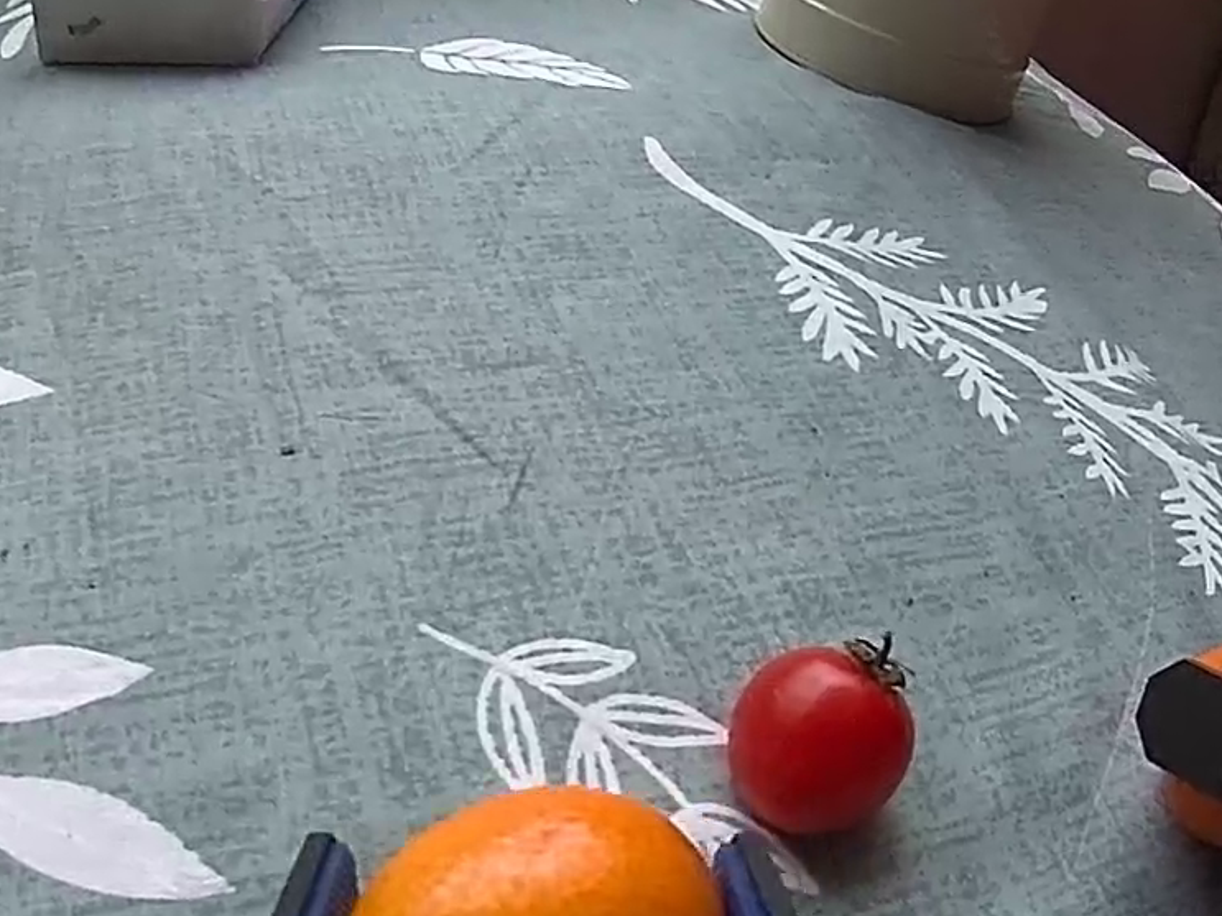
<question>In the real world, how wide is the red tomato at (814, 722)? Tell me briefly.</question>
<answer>Around 29 mm, I'd say.</answer>
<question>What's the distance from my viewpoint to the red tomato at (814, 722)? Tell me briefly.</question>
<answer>About 145 mm from the camera.</answer>
